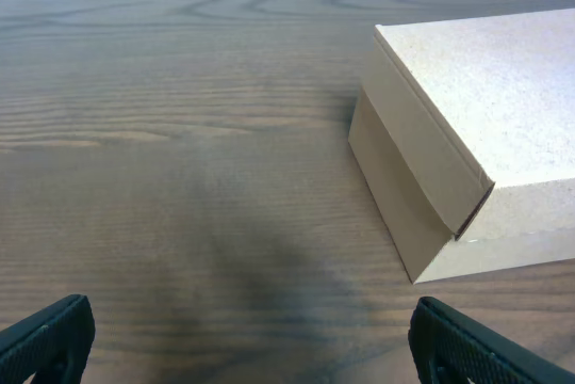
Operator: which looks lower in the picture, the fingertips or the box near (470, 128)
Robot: the fingertips
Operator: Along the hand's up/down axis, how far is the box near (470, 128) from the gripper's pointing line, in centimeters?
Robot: 3.0 centimeters up
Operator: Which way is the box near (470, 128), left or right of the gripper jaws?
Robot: right
